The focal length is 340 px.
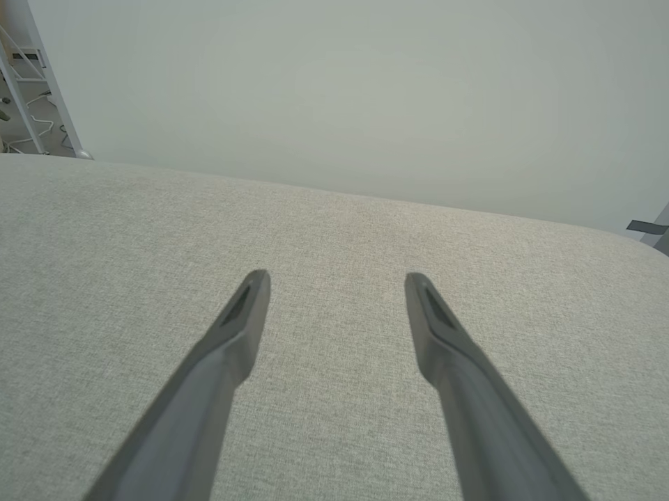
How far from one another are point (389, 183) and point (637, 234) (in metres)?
0.448

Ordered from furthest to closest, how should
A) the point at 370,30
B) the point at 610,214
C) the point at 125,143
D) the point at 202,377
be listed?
the point at 125,143, the point at 610,214, the point at 370,30, the point at 202,377

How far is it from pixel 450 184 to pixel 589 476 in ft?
1.630

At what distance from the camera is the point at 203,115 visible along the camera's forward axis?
64.3 centimetres

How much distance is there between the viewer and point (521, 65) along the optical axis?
19.28 inches

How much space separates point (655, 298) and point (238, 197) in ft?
1.491

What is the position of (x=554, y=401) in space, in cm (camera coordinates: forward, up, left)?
(23.3, -10.2, -14.9)

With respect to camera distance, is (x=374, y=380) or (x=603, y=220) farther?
(x=603, y=220)

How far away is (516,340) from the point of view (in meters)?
0.271

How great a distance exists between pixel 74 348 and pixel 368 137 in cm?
51.7

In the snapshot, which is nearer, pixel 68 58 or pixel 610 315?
pixel 610 315

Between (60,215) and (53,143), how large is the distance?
1.411 metres

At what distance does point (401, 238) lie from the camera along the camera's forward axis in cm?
37.0

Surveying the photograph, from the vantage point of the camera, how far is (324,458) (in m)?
0.196

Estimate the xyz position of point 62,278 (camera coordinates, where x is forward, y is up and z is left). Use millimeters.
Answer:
(281, -24, 232)

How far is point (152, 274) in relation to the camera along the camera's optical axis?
11.48 inches

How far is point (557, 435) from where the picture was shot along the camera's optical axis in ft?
0.705

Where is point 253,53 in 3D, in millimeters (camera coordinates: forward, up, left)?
(556, 327, 134)

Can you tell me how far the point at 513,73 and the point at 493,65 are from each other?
1.24 inches

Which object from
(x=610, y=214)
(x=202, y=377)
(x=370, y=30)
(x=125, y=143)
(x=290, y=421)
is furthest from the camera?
(x=125, y=143)

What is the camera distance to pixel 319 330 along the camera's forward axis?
26.2cm

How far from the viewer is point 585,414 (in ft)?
0.748

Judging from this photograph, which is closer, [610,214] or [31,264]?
[31,264]
